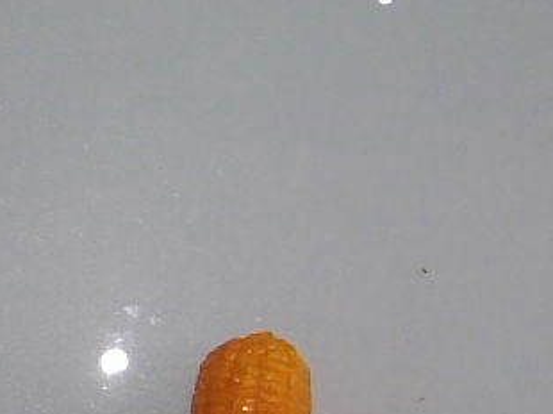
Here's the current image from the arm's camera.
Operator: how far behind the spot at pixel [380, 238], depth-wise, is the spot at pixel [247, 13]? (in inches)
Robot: 4.5 in.
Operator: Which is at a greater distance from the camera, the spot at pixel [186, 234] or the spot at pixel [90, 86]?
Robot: The spot at pixel [90, 86].
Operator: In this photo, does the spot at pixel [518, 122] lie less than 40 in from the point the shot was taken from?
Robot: Yes.
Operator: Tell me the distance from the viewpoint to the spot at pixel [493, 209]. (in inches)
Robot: 16.5 in.
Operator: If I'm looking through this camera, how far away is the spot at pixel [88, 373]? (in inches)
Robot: 14.5 in.
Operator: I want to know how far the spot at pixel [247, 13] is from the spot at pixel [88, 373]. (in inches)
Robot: 9.8 in.
